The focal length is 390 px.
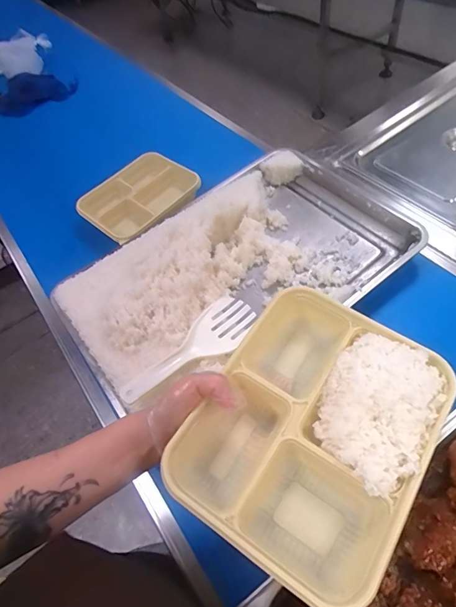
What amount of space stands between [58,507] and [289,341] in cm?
25.7

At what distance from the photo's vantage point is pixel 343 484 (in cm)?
34.4

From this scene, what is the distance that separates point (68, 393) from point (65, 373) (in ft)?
0.273

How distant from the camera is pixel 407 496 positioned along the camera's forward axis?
305mm

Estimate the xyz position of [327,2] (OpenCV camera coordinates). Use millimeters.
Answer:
(499, -1506, 1969)

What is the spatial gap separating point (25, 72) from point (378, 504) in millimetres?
2482

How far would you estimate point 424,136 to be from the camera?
3.012 feet

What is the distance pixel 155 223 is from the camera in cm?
77.4

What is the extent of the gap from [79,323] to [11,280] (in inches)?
66.35

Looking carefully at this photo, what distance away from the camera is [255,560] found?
0.959ft

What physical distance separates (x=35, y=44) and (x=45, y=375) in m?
1.492

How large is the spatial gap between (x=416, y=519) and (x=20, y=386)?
166.9 cm

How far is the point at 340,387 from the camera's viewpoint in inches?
13.71

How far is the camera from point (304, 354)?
0.403m

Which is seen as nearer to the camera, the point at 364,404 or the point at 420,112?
the point at 364,404

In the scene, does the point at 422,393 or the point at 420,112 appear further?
the point at 420,112

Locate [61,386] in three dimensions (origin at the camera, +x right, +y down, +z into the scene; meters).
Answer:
(-0.694, 0.349, 1.645)

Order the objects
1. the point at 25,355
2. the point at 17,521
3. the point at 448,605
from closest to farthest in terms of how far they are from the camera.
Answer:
1. the point at 17,521
2. the point at 448,605
3. the point at 25,355

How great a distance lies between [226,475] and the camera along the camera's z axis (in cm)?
35.5

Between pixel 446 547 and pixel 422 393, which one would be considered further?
pixel 446 547

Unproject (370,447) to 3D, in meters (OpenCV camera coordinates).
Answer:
(0.117, 0.119, 0.324)

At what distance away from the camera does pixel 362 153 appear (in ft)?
2.960

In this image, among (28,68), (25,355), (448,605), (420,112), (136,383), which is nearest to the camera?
(448,605)
